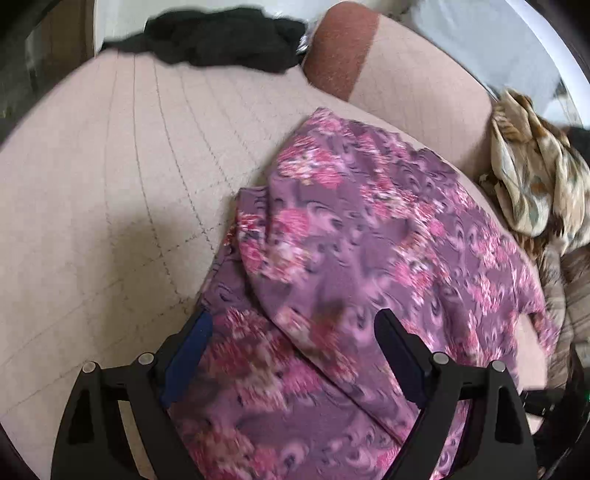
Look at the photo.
Of point 198,112 and point 145,134, the one in front from the camera's view is point 145,134.
The camera is separated from point 364,386 by 0.131 meters.
Between point 362,241 and point 121,251, the one closer to the camera is point 121,251.
Looking through the camera, point 425,223 is about 0.230 meters away.
The camera depth at point 235,380 is 0.105 meters.
